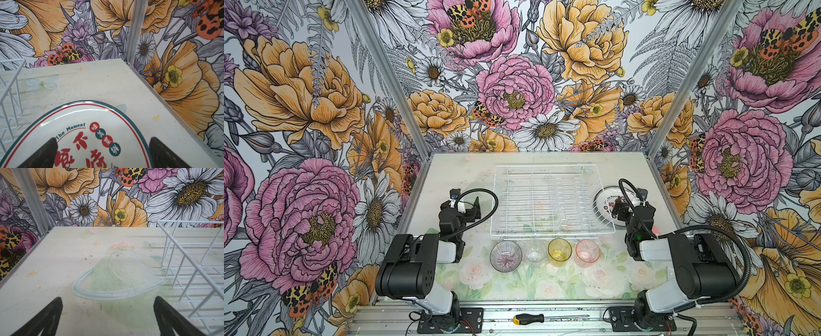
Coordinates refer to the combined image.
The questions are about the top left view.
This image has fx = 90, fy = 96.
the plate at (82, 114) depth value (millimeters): 181
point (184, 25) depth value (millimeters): 269
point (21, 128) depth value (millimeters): 180
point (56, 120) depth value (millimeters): 163
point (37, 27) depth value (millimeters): 318
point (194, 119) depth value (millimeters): 271
